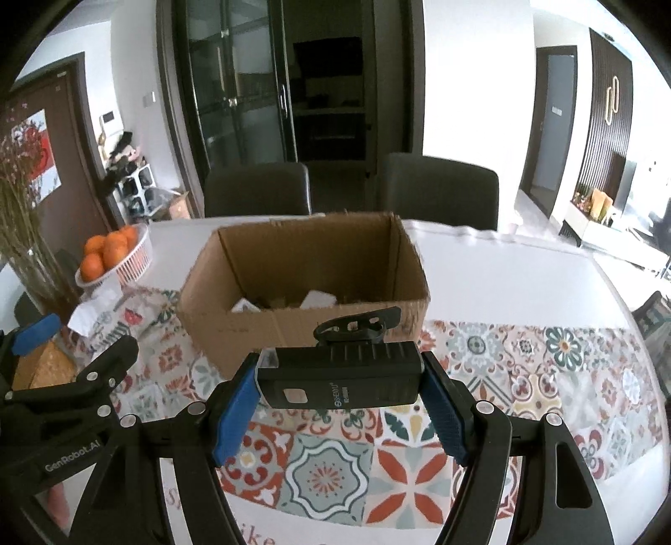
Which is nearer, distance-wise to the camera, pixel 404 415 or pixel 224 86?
pixel 404 415

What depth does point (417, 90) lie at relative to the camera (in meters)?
0.932

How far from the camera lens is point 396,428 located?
262 mm

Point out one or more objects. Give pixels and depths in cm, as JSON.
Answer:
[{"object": "patterned mat", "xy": [524, 369], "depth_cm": 29.2}, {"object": "black bike light", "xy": [340, 375], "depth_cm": 10.1}, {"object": "cardboard box", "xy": [294, 327], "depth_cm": 21.5}]

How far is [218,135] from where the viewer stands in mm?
1356

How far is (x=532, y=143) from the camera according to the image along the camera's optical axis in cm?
225.2

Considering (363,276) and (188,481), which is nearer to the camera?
(188,481)

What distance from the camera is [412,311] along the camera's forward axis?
0.668ft

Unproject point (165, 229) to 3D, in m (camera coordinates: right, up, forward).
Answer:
(-0.548, 0.186, 0.666)

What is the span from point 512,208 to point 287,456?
1.645m

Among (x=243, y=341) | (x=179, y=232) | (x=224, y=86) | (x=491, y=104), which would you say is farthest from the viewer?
(x=224, y=86)

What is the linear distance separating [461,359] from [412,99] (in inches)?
50.12

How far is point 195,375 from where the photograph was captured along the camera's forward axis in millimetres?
319

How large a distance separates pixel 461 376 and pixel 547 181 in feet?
11.532

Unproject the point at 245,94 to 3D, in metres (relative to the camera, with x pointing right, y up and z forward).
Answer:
(-0.562, 1.162, 1.149)

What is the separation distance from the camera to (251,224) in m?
0.304

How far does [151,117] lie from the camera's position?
44.47 inches

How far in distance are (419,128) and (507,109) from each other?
1.684 ft
